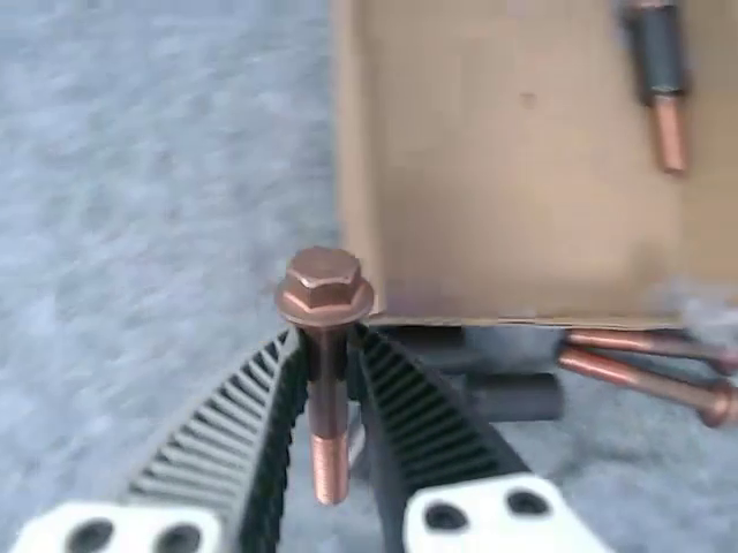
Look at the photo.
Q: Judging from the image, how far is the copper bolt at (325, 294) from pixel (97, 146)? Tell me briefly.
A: approx 5.5 in
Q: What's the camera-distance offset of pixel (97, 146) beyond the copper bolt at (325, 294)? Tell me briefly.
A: Pixel (97, 146) is farther by 3.5 in.
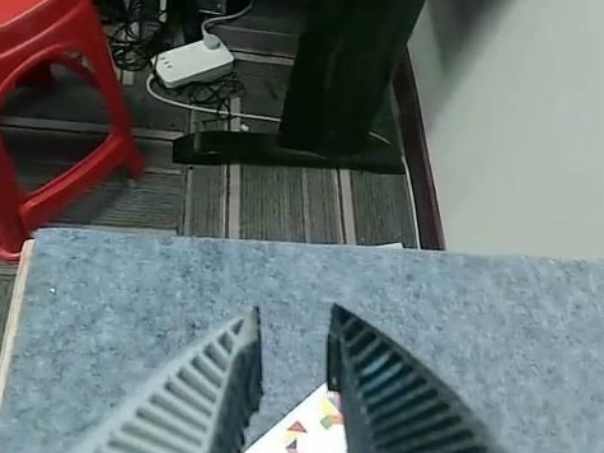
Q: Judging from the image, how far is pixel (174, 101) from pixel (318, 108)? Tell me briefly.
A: approx 12.7 in
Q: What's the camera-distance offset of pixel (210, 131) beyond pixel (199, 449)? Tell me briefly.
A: Pixel (210, 131) is farther by 45.5 in.
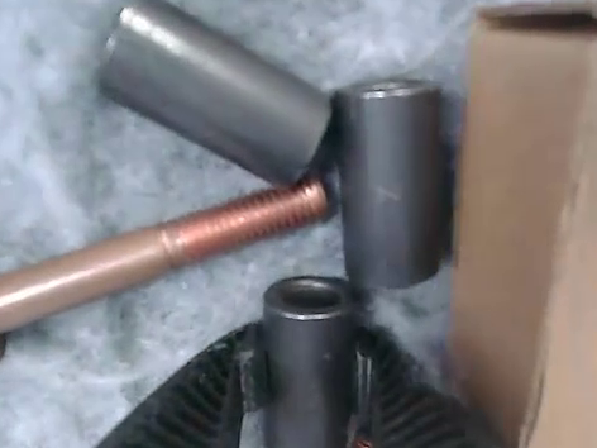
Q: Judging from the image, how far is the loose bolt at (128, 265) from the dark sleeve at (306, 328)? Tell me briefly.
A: approx 1.5 in
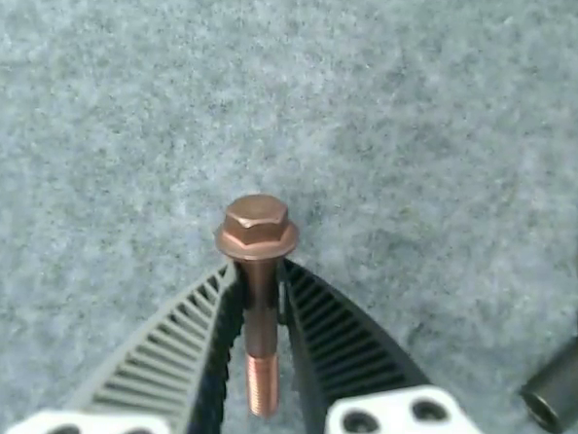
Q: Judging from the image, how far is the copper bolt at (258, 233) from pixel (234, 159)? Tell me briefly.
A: approx 1.8 in
